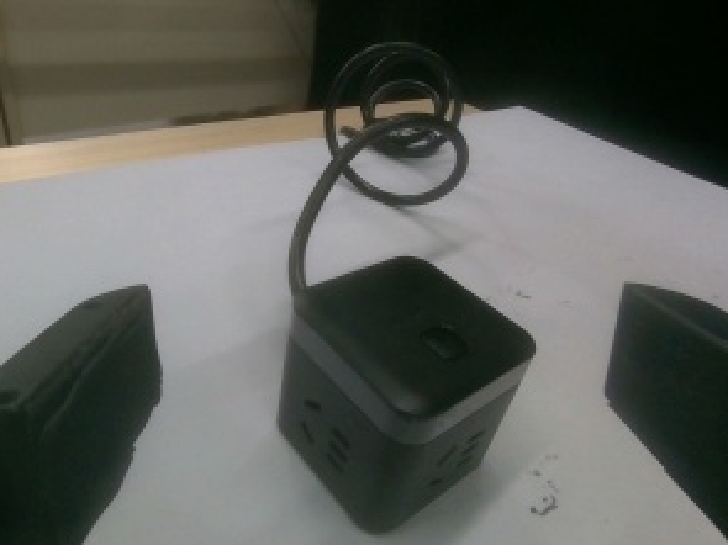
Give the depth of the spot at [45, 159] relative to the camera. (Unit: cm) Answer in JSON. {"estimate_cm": 36.4}
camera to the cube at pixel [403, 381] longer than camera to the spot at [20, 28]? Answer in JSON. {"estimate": false}
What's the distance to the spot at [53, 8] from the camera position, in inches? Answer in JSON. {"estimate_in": 46.4}
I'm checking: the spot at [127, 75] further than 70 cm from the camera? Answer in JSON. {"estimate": true}
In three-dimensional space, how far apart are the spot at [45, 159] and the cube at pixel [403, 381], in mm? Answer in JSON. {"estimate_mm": 342}
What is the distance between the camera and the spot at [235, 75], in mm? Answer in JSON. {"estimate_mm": 1575}
